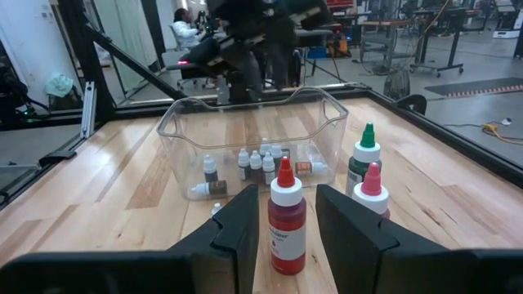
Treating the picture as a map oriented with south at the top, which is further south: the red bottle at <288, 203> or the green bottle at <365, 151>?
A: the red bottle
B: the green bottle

B

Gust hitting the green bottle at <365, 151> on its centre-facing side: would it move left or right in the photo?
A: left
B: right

B

